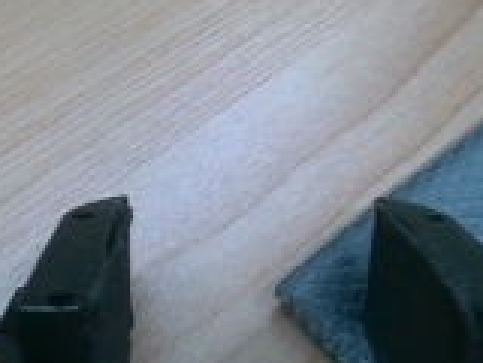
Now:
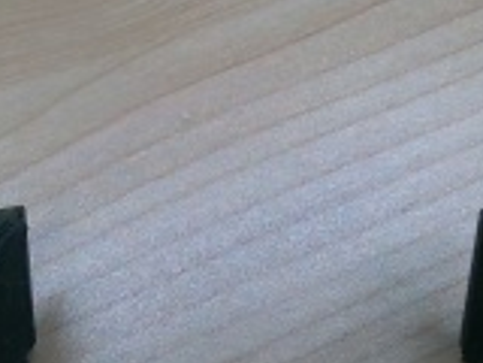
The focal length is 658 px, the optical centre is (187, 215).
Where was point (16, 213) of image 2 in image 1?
on the gripper
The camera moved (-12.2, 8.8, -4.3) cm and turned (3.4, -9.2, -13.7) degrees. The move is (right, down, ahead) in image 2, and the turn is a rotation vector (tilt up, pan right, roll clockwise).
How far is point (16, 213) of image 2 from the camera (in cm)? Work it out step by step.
In image 1: it moves with the camera, so can't triangulate
Estimated depth ≈ 8.8 cm
